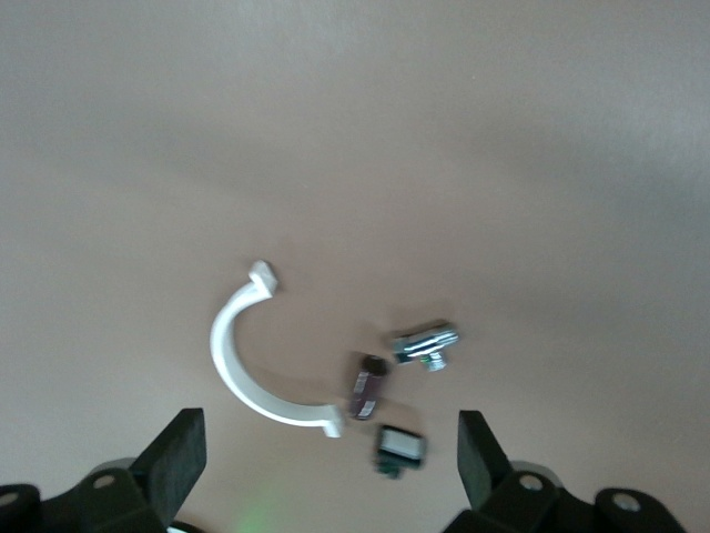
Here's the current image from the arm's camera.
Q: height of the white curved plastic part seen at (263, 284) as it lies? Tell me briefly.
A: As it sits, the white curved plastic part seen at (263, 284) is 0.023 metres tall.
